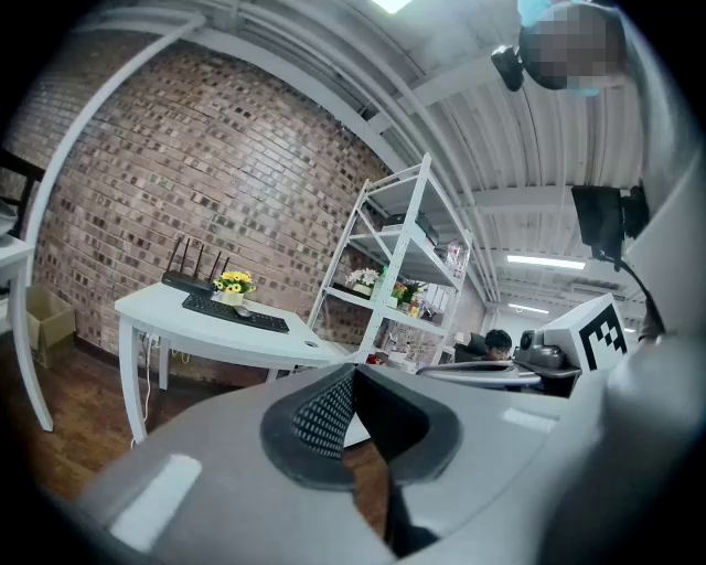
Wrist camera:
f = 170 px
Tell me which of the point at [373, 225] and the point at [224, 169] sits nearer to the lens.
That would be the point at [224, 169].
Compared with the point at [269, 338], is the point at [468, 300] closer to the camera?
no
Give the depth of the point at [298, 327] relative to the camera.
0.863 m, roughly.
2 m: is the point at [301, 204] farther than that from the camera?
no
